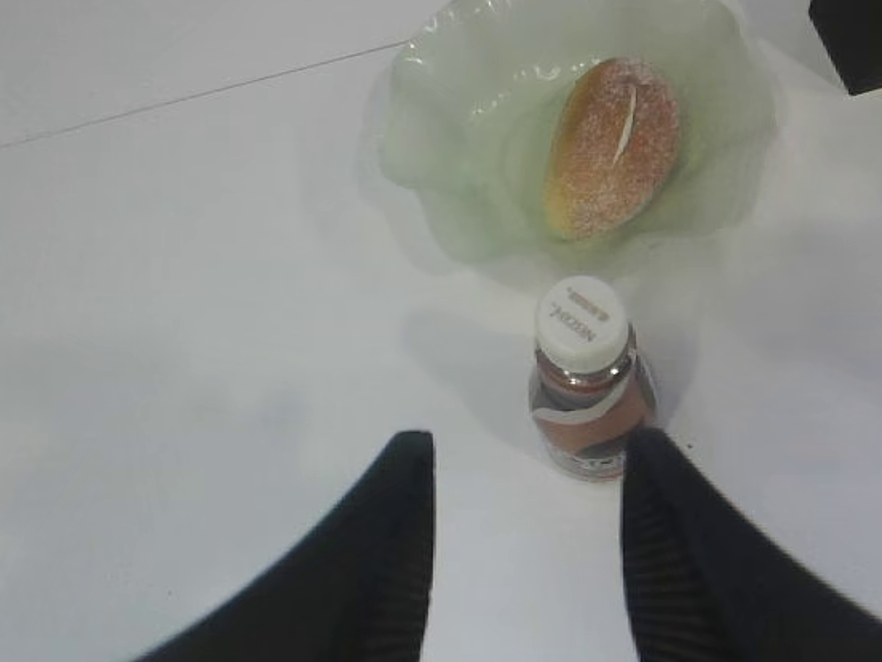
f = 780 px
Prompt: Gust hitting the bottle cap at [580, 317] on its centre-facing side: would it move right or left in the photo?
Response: Right

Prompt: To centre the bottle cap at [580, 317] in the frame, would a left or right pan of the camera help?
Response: Right

